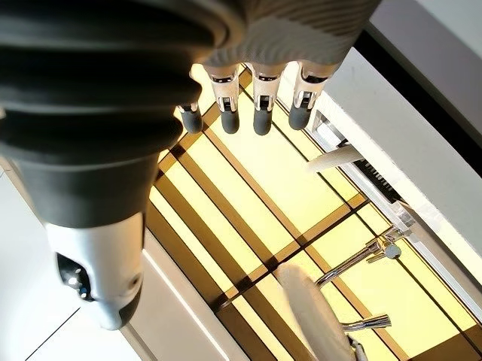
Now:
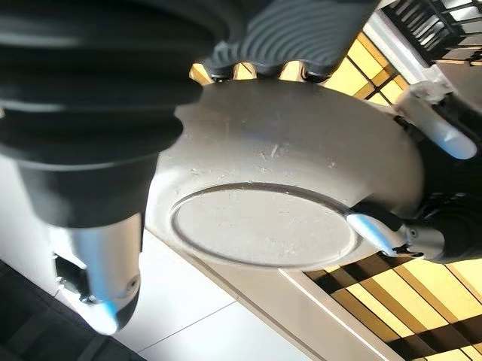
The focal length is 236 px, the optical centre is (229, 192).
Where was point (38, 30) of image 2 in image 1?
on the gripper
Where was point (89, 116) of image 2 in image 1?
on the gripper
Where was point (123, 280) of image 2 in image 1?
on the gripper
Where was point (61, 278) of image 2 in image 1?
on the gripper
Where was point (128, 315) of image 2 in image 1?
on the gripper
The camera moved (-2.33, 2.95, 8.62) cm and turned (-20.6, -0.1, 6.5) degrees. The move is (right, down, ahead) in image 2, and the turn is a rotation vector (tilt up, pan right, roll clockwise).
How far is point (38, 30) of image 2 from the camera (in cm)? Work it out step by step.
Same point in image 1: it moves with the camera, so can't triangulate
Depth ≈ 3.9 cm
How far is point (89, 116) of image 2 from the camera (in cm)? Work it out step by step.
Same point in image 1: it moves with the camera, so can't triangulate
Depth ≈ 4.9 cm
